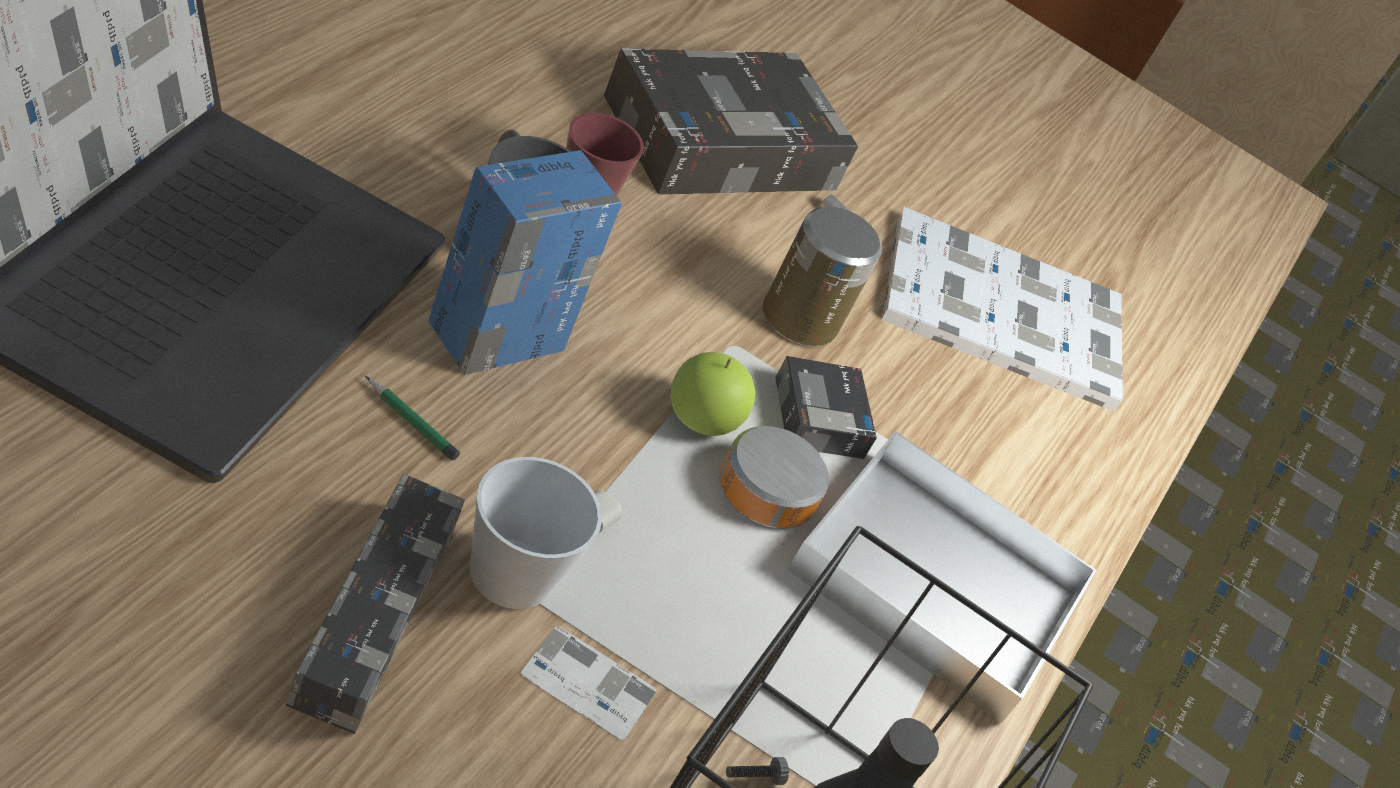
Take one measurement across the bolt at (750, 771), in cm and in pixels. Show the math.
Physical size ~ 4.4 cm
Endpoints: (726, 771), (788, 771)
Size in pixels = 788 - 726 = 62 px
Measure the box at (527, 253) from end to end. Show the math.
Physical size ~ 18.3 cm
Endpoints: (492, 367), (558, 154)
Size in pixels = sqrt((558 - 492)**2 + (367 - 154)**2) = 223 px
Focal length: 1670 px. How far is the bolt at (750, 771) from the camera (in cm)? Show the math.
Depth = focal length * physical size / size in pixels = 1670 * 4.4 / 62 = 118.5 cm
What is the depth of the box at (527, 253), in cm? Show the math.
Depth = focal length * physical size / size in pixels = 1670 * 18.3 / 223 = 137.0 cm
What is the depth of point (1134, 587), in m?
2.603
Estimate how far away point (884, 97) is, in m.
1.839
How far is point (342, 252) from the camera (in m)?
1.372
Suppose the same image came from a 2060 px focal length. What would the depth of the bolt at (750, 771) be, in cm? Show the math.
Depth = focal length * physical size / size in pixels = 2060 * 4.4 / 62 = 146.2 cm
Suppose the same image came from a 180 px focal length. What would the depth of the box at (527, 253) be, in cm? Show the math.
Depth = focal length * physical size / size in pixels = 180 * 18.3 / 223 = 14.8 cm
